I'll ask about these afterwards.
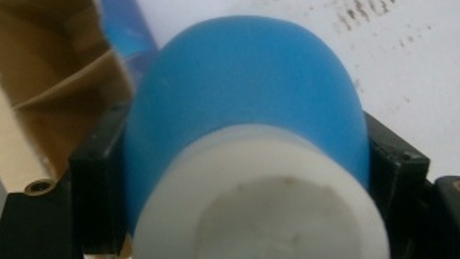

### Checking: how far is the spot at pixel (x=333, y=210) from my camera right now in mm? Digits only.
57

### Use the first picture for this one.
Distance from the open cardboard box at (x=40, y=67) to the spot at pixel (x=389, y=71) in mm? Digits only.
377

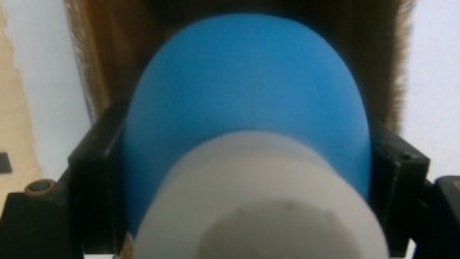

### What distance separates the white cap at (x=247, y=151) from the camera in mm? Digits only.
61

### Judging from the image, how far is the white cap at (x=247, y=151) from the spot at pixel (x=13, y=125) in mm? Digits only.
283

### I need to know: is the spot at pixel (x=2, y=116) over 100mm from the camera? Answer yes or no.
yes

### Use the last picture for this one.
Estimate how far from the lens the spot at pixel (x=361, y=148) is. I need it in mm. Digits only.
84

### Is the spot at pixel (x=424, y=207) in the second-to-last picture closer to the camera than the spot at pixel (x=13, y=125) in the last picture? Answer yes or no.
yes

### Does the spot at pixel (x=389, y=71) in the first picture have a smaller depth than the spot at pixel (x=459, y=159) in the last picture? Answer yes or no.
no

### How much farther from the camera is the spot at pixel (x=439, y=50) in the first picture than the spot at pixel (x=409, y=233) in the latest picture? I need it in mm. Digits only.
305

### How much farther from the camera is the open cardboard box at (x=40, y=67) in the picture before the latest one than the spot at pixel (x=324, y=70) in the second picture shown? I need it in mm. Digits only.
226

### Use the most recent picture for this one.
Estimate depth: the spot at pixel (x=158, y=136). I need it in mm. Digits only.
74

